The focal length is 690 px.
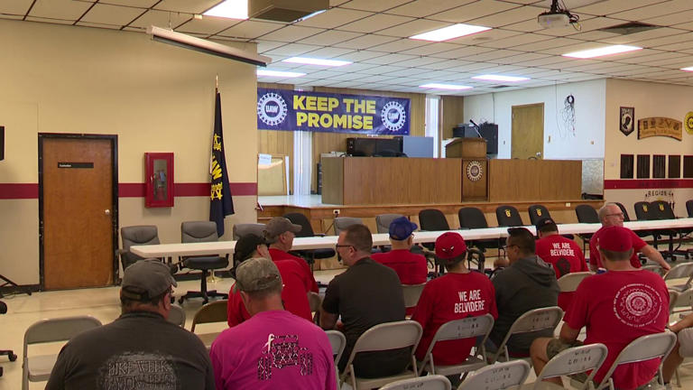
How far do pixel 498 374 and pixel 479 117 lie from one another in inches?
548

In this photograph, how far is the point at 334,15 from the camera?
8.02m

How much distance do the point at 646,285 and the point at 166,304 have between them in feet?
8.47

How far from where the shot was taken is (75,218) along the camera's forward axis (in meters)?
8.88

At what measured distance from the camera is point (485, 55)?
10828mm

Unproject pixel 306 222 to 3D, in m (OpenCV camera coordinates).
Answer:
(-0.53, 0.36, 9.00)

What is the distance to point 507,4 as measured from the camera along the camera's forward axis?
7426 millimetres

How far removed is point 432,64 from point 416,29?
2.99 meters

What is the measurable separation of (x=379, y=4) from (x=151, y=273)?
227 inches

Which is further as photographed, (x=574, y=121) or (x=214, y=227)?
(x=574, y=121)

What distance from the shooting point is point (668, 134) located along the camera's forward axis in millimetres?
14484

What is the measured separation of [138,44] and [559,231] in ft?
20.0

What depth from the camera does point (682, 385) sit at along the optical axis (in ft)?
16.6

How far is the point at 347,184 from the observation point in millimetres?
11039

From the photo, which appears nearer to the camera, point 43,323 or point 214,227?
point 43,323

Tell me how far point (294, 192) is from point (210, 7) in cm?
762

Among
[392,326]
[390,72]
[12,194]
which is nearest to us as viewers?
[392,326]

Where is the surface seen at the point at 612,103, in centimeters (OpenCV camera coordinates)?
(523, -180, 1352)

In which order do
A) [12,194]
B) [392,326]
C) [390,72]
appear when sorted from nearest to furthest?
1. [392,326]
2. [12,194]
3. [390,72]

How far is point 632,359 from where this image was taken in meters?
3.62

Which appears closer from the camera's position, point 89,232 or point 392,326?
point 392,326

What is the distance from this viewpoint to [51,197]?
873 centimetres

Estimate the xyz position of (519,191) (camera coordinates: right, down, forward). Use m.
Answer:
(3.24, -0.06, 12.90)
